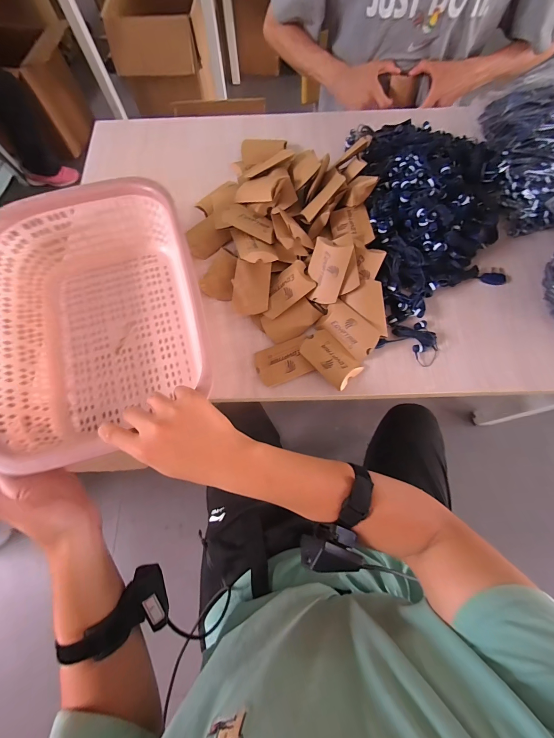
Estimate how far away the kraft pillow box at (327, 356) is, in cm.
45.9
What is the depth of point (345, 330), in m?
0.47
